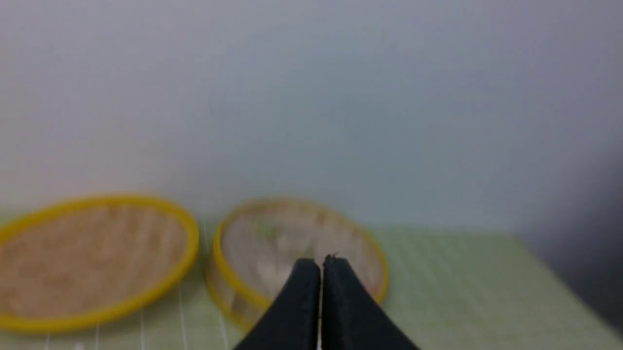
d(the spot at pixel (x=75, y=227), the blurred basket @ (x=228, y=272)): 22.1 cm.
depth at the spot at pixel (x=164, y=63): 56.4 cm.
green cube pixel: Not in view.
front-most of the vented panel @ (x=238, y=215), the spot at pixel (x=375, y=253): Not in view.
